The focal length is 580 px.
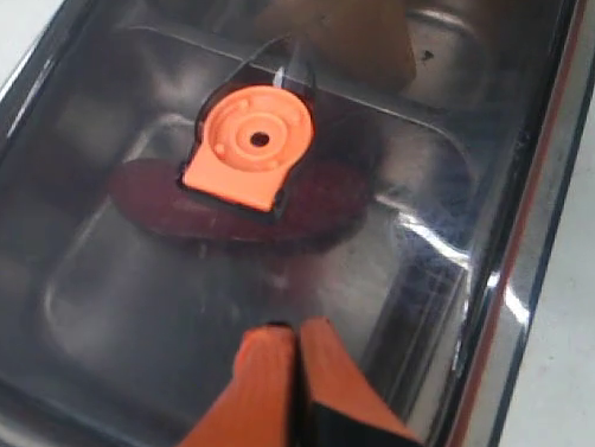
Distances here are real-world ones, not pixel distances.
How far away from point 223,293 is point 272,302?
0.018m

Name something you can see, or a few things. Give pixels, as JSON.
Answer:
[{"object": "sausage", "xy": [315, 209]}, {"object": "cheese", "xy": [346, 27]}]

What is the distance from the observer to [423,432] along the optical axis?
133 millimetres

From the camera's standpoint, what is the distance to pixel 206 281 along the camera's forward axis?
0.212m

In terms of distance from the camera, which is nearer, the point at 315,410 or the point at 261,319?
the point at 315,410

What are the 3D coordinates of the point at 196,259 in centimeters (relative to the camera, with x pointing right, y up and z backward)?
(-3.7, -1.3, -21.5)

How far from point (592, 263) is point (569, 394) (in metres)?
0.047

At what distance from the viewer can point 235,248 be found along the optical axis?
213 millimetres

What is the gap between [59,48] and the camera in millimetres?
192

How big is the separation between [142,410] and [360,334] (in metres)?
0.078

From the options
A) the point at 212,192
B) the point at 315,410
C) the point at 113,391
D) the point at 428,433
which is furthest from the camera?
the point at 113,391

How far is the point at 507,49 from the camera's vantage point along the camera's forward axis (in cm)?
24.4

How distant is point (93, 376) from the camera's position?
20.3cm

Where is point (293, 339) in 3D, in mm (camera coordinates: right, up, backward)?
(-1, -21, -107)

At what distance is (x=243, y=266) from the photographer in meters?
0.212

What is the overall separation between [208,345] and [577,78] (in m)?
0.142

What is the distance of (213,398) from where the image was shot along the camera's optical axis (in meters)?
0.198

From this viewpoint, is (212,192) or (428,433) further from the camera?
(212,192)
